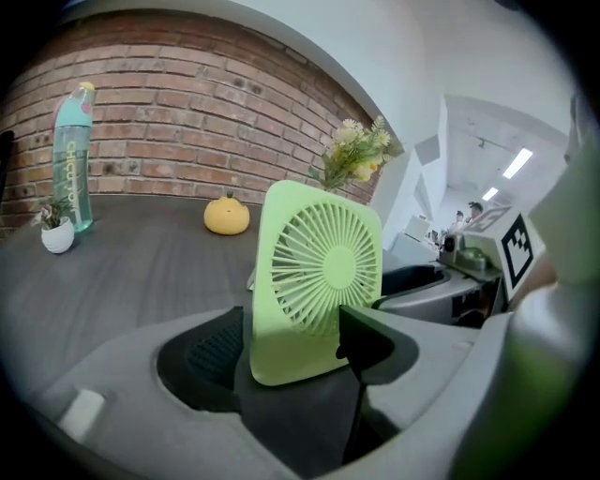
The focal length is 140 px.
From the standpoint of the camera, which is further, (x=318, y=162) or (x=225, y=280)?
(x=318, y=162)

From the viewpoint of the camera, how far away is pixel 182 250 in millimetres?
192

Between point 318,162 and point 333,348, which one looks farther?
point 318,162

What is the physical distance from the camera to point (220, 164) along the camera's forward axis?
1.445ft

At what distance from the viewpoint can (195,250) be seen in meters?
0.204

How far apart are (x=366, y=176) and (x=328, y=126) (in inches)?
19.14

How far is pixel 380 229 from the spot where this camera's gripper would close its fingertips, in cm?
10.2

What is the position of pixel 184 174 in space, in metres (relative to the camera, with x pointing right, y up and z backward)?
(-0.389, 0.217, -0.384)

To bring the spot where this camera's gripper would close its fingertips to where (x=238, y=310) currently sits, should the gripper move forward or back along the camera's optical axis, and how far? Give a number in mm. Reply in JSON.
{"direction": "back", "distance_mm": 34}

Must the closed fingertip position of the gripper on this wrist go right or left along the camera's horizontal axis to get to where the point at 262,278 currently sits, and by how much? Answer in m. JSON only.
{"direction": "left", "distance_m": 0.031}

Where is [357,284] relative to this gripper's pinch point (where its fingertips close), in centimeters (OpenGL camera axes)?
(4.2, 1.4, -0.1)

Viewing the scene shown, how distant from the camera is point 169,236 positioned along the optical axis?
0.681 ft

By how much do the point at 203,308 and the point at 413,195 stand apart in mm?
2656

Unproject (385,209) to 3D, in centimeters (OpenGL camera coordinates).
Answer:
(70.8, 23.1, -102.5)

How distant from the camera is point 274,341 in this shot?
8.2cm

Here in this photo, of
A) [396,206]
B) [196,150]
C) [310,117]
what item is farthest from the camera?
[396,206]

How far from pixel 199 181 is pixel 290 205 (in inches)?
19.94

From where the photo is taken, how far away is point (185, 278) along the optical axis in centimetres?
15.0

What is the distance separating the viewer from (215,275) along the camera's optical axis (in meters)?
0.176

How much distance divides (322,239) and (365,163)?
289mm

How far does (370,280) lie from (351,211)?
0.066m

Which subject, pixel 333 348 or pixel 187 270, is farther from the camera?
pixel 187 270

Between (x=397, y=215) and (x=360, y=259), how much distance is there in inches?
52.36

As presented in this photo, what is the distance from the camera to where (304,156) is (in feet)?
1.992

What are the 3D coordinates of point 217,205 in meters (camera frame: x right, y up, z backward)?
(-0.164, 0.066, -0.262)

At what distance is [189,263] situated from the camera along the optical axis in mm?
175

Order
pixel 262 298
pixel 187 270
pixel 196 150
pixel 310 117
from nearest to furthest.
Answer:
1. pixel 262 298
2. pixel 187 270
3. pixel 196 150
4. pixel 310 117
